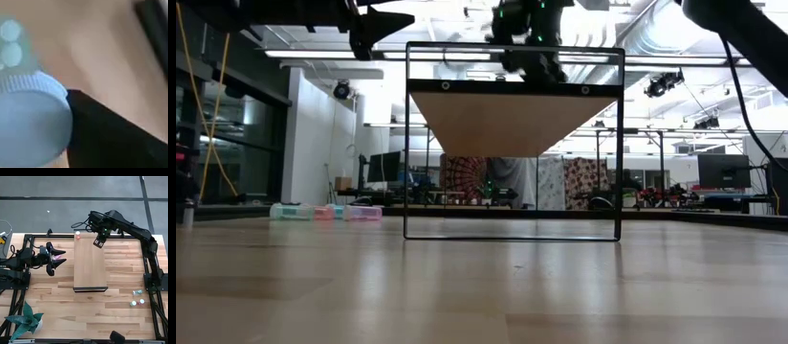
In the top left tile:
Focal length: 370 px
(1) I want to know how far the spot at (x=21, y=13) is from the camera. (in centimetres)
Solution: 15.6 cm
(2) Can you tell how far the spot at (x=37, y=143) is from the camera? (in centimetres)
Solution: 9.6 cm
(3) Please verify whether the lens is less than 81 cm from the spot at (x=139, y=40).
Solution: Yes
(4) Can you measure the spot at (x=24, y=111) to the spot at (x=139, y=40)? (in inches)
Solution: 11.0 in
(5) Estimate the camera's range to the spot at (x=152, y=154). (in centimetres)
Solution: 7.4 cm
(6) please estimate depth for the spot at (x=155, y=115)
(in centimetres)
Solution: 39.4 cm
